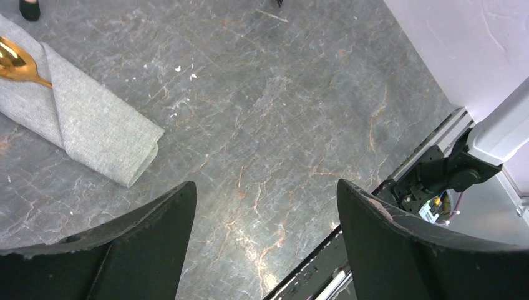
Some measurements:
If you were aiming the camera, would you swing it left or right to put the spoon bowl at (15,61) dead centre?
Left

Which side of the image centre is crowded by the spoon bowl at (15,61), left or right?
Left

